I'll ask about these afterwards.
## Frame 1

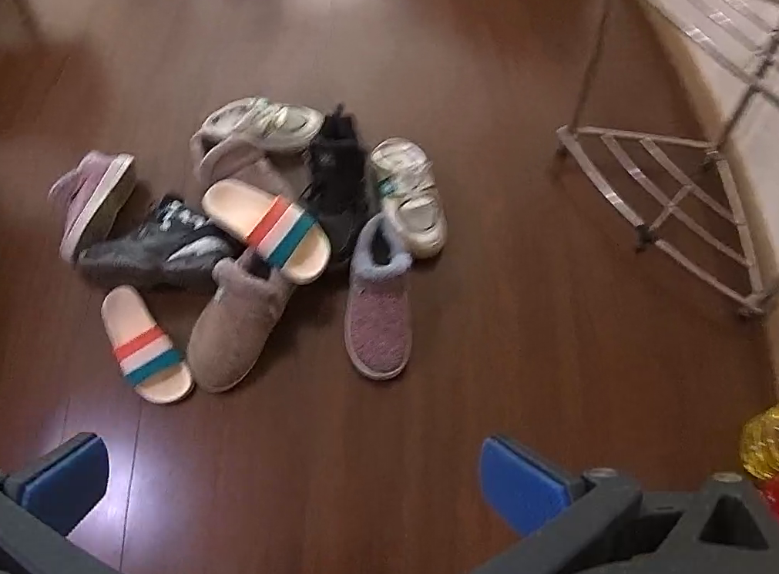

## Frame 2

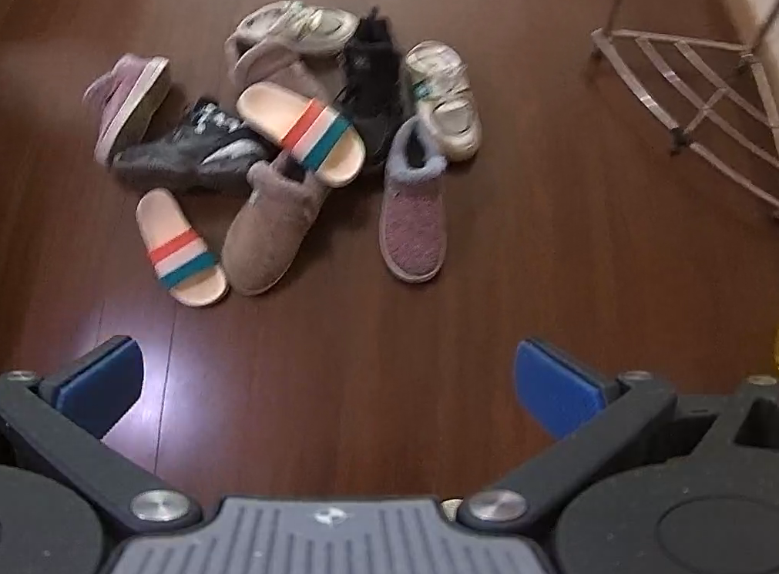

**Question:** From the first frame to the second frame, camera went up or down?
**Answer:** Down

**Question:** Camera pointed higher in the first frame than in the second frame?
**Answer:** Yes

